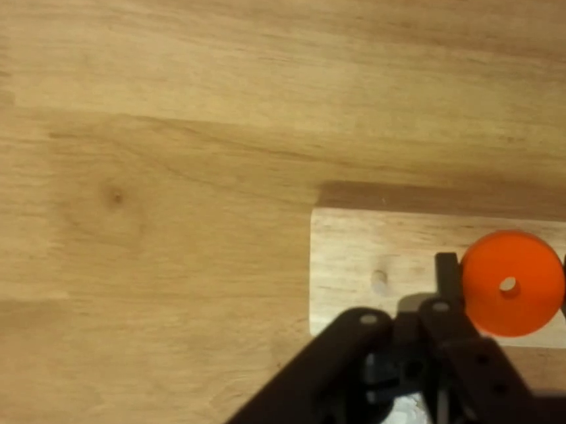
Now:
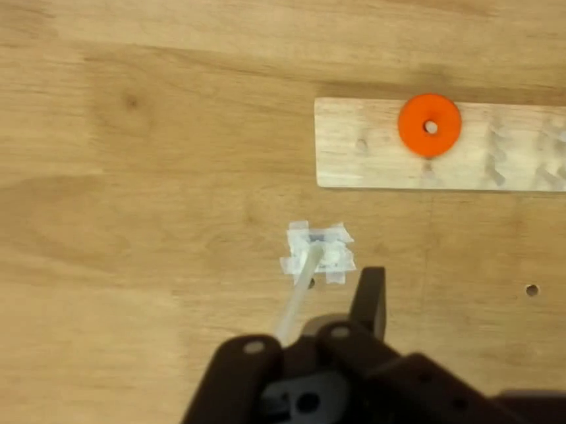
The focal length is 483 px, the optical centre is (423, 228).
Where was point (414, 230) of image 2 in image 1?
hidden
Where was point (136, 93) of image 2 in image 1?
[123, 184]
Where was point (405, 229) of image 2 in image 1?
hidden
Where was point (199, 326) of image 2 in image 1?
out of view
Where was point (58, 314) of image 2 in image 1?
out of view
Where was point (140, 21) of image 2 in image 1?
[134, 82]
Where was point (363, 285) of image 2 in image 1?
on the gripper
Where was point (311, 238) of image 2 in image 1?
hidden
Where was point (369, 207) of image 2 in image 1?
hidden
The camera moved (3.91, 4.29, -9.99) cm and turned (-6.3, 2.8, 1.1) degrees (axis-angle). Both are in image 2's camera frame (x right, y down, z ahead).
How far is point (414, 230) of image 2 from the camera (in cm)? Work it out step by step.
Same point in image 1: hidden, so can't triangulate
Depth by eye ≈ 32.7 cm
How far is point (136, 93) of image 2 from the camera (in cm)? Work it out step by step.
Same point in image 1: (123, 184)
Lens distortion: small
With the camera's turn undone = (123, 184) rotated by (6.3, -2.8, -1.1) degrees = (83, 134)
Shift in x = 83 − 136 = -53 px
Pixels from centre = 83 − 423 = -340 px
Depth = (focal length × move right − pixels from centre × move ahead) / shift = (483 × 3.91 − (-340) × (-9.99)) / (-53) = (1888.53 − 3396.6) / (-53) = -1508.07 / (-53) = 28.5 cm
